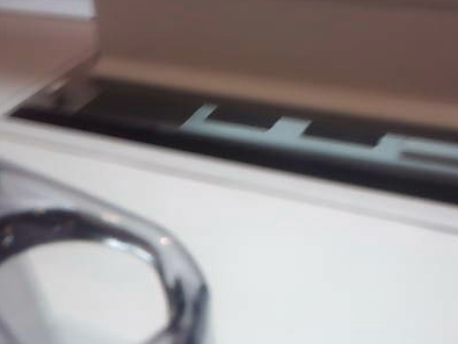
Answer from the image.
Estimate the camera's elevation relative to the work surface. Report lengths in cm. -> The camera is at 14.3 cm.
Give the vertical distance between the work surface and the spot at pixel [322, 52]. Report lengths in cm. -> Its height is 2.0 cm.
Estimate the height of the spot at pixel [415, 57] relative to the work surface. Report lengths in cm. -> Its height is 2.2 cm.
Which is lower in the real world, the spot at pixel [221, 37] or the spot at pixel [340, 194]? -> The spot at pixel [340, 194] is lower.
